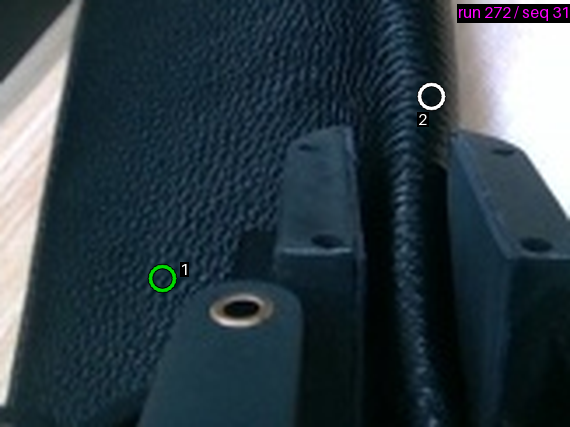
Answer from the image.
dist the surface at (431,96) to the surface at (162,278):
52 millimeters.
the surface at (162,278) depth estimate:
126 millimeters.
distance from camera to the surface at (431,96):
117 millimeters.
